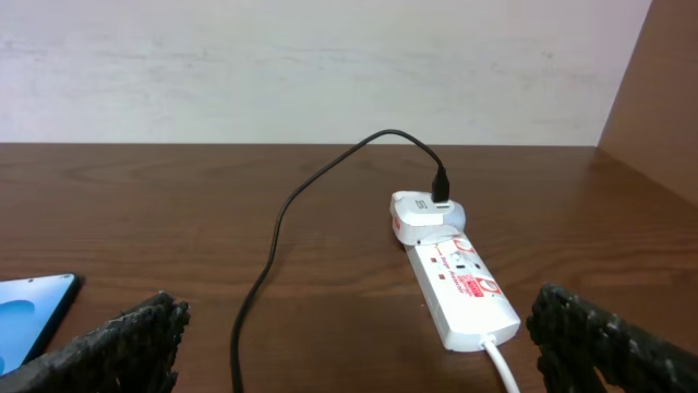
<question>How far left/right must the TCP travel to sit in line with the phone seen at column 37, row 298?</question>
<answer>0.262 m left, more or less.</answer>
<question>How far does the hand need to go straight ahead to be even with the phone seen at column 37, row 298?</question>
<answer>Approximately 0.159 m.</answer>
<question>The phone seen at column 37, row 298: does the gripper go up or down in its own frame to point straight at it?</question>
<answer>Go down.</answer>
